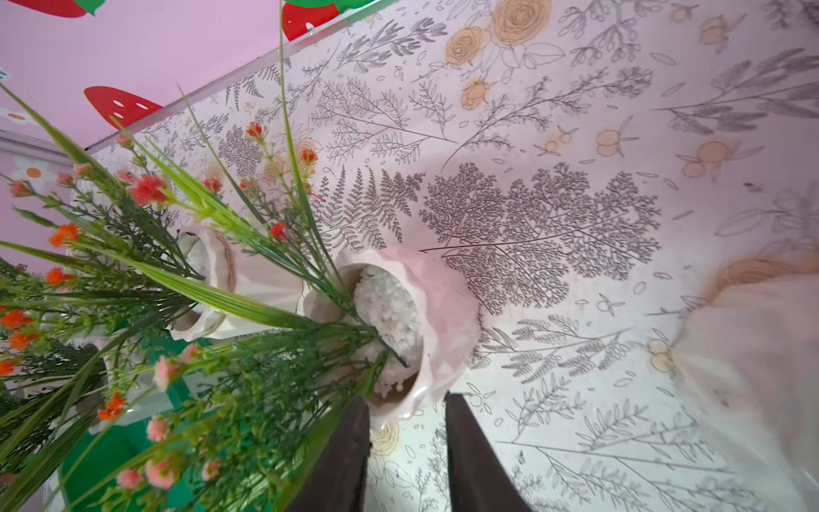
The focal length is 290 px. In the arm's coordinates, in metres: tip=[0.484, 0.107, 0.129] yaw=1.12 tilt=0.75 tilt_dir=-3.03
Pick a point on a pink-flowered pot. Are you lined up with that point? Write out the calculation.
Pink-flowered pot: pixel (442, 319)
Where the gripper would land if lowered vertically: (457, 373)
Offset right in the picture: about -0.004 m
Offset up in the picture: about 0.026 m
Picture right, in the arm's axes = (cos(yaw), sin(yaw)) = (cos(1.12), sin(1.12)) = (0.436, 0.900)
Picture up, in the arm's axes = (-sin(yaw), cos(yaw)) = (-0.900, 0.436)
Move = offset right * picture right + offset up * picture up = -0.004 * (0.436, 0.900) + 0.026 * (-0.900, 0.436) = (-0.025, 0.008) m
Goal = tip + move = (0.484, 0.107) + (-0.025, 0.008) = (0.459, 0.115) m
Length of the move = sqrt((-0.025)^2 + 0.008^2) = 0.026 m
Lined up (within 0.02 m)? 0.026 >= 0.02, so no
